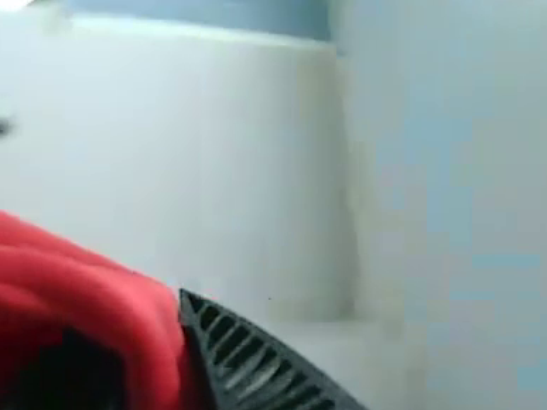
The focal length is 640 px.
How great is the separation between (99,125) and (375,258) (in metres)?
1.14

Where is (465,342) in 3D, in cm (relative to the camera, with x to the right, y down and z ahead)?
(59.4, 42.9, 207.2)

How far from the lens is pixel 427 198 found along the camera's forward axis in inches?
86.12

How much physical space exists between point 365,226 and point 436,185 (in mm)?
437

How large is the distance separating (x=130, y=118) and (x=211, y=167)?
1.098ft

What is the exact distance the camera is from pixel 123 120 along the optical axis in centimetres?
210.7

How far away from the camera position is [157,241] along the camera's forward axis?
2.15 meters

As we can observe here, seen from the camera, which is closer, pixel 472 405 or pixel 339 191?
pixel 472 405

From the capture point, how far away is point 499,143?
1.90 meters

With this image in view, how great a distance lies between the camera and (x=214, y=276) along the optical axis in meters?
2.25

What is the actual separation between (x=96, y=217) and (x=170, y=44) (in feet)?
2.15

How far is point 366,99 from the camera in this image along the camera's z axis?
245.0 cm

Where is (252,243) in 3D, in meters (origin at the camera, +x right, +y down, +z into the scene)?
(-0.077, 0.141, 2.329)

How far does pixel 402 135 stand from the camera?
7.498 ft

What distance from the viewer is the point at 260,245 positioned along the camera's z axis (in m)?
2.35

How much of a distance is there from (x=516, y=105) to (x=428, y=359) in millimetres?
906

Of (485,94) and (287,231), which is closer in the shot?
(485,94)

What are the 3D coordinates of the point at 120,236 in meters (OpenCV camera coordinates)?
(-0.504, 0.106, 2.087)

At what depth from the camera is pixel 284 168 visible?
94.86 inches

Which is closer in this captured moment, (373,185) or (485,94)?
(485,94)

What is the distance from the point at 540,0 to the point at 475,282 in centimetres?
81.6
